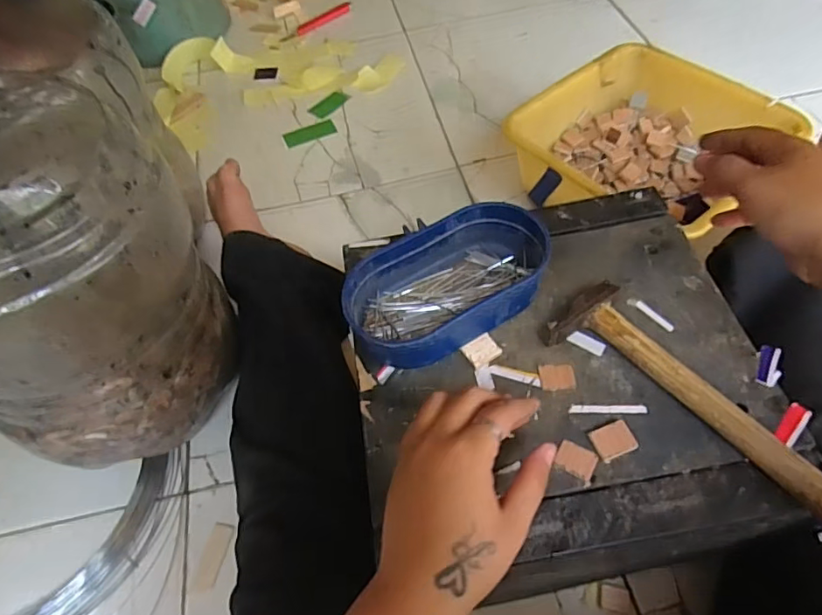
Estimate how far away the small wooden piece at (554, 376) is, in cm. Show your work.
Endpoints: (539, 378), (575, 378)
Real span ≈ 2.5 cm
Span in pixels = 575 - 539 = 36 px
Focal length ≈ 530 px
Distance = focal length × real span / span in pixels = 530 × 2.5 / 36 = 36.8 cm
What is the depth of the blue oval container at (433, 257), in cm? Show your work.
Endpoints: (353, 336), (547, 232)
Real span ≈ 16.5 cm
Span in pixels = √((547 - 353)² + (336 - 232)²) = 220 px
Distance = focal length × real span / span in pixels = 530 × 16.5 / 220 = 39.8 cm
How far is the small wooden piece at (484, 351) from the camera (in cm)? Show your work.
Endpoints: (468, 361), (494, 340)
Real span ≈ 2.4 cm
Span in pixels = √((494 - 468)² + (361 - 340)²) = 33 px
Distance = focal length × real span / span in pixels = 530 × 2.4 / 33 = 38.5 cm
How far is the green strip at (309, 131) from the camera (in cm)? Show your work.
Endpoints: (284, 142), (334, 124)
Real span ≈ 8.9 cm
Span in pixels = √((334 - 284)² + (142 - 124)²) = 53 px
Distance = focal length × real span / span in pixels = 530 × 8.9 / 53 = 89.0 cm
